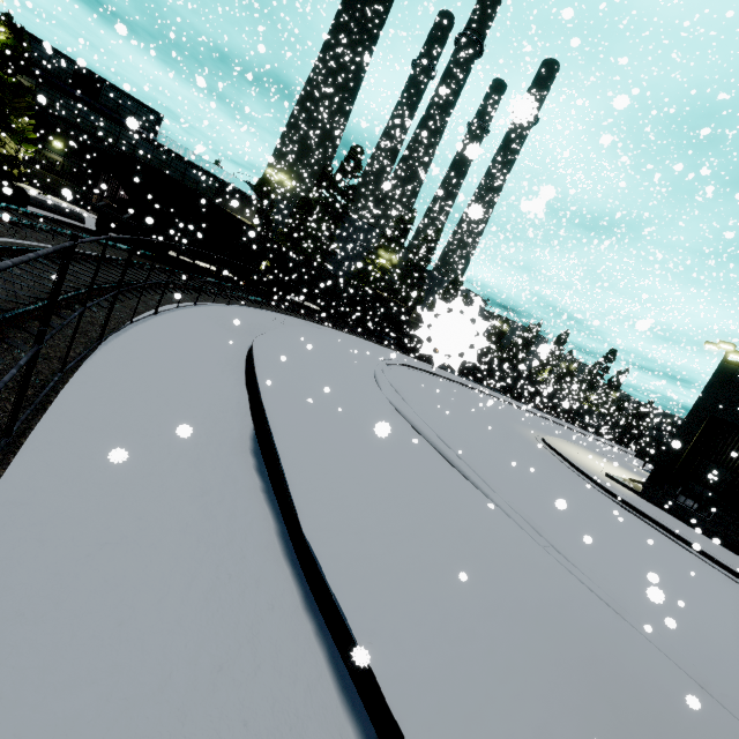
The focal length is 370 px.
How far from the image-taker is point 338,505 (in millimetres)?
5016

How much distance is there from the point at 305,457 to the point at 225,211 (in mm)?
21898

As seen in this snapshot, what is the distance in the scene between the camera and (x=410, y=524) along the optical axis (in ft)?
17.8

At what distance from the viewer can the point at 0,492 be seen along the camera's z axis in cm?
311

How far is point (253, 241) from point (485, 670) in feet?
91.3

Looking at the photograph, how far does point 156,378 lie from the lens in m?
6.60

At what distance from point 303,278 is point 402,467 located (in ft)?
94.2

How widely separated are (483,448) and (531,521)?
6.22m

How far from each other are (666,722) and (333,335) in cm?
2300

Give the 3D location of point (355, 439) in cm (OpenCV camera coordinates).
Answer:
(-30, 147, 777)

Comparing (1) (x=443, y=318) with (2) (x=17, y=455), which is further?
(2) (x=17, y=455)

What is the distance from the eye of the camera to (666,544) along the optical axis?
13008 millimetres

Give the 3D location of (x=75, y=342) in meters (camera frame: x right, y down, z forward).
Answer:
(-5.05, -0.47, 6.35)

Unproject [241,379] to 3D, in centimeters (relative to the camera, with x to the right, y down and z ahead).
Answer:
(-303, 23, 879)

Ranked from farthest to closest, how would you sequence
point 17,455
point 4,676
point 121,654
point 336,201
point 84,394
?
point 336,201 → point 84,394 → point 17,455 → point 121,654 → point 4,676

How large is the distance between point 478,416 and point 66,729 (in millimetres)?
21945

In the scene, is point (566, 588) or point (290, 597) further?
point (566, 588)

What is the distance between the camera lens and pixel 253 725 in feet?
7.73

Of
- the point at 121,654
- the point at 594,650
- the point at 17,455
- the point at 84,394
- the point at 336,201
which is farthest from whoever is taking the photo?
the point at 336,201

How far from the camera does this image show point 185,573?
3154 mm

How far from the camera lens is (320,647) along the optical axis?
11.1 feet

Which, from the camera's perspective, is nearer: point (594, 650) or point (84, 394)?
point (594, 650)

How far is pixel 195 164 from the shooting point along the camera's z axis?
1297 inches
